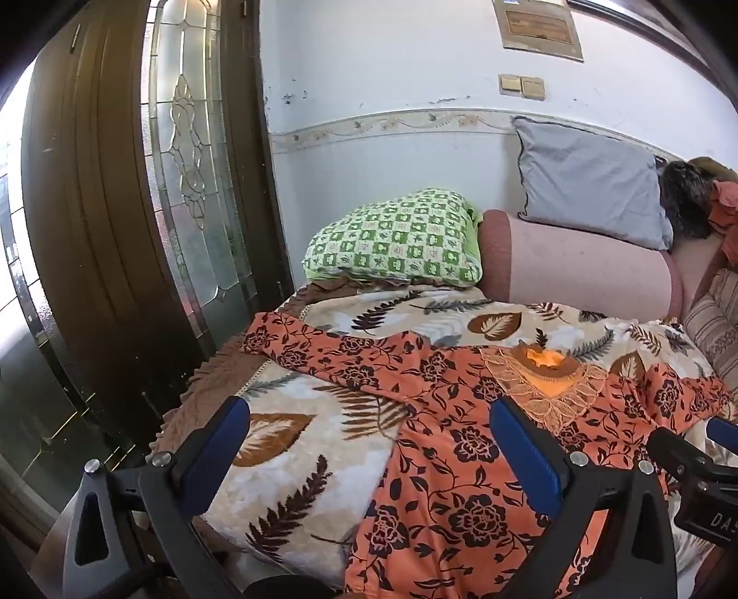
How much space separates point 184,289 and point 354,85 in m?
1.009

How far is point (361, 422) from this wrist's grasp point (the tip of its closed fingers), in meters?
0.319

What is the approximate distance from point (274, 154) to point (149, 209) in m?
0.643

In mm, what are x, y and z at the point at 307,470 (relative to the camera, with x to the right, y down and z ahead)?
(-84, 216, 351)

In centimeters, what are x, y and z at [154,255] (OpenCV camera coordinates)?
(-64.7, -18.9, 66.7)

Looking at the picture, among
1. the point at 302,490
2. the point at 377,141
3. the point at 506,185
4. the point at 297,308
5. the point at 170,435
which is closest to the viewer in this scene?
the point at 302,490

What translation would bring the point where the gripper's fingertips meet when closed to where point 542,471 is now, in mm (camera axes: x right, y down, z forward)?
(52, 11, -67)

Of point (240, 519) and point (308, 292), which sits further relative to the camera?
point (308, 292)

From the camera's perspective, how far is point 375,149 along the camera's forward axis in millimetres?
977

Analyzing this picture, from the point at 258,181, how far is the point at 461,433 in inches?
45.48

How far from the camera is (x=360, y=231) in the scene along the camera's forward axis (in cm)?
79.9

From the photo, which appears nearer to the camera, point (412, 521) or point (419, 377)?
point (412, 521)

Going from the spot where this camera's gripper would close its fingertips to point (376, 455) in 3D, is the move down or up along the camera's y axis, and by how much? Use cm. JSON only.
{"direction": "down", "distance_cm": 15.6}

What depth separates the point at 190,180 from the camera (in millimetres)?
740

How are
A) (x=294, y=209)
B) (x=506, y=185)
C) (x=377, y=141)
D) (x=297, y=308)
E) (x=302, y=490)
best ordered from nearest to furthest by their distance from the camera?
(x=302, y=490) < (x=297, y=308) < (x=506, y=185) < (x=377, y=141) < (x=294, y=209)

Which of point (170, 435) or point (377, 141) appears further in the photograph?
point (377, 141)

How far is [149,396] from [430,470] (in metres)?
0.860

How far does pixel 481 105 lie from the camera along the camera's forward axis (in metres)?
0.741

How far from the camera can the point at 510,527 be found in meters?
0.239

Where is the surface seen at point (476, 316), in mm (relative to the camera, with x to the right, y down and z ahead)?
(271, -2, 668)

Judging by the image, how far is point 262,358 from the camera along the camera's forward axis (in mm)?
576

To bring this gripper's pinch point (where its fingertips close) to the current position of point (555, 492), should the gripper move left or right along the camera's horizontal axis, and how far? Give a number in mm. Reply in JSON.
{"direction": "right", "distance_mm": 52}

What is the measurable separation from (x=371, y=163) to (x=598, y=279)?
92.3 cm

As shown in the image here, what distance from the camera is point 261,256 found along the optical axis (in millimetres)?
1148

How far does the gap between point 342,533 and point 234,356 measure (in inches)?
17.71

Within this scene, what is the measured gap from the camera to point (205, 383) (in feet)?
1.612

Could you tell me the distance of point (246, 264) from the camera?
1.072m
